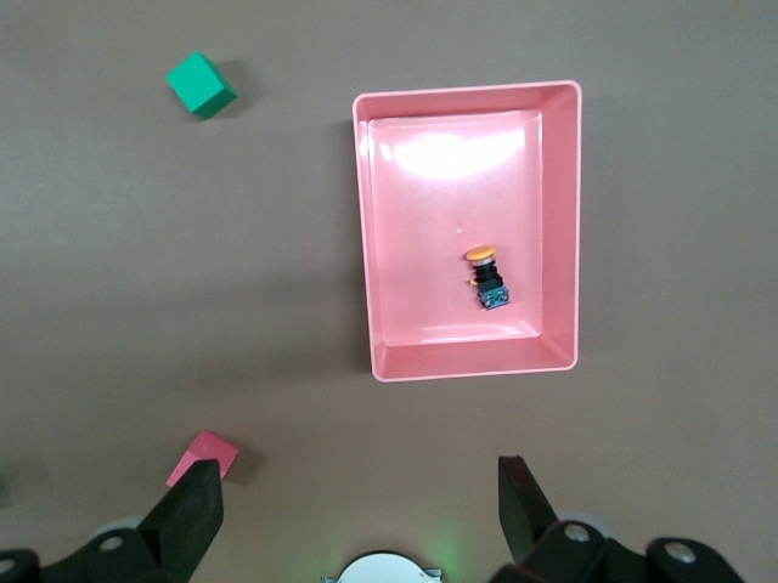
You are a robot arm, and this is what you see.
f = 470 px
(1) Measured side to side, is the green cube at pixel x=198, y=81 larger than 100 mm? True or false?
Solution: False
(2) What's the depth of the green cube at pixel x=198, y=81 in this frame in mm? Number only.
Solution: 531
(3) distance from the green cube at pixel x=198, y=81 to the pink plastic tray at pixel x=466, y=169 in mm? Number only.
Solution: 332
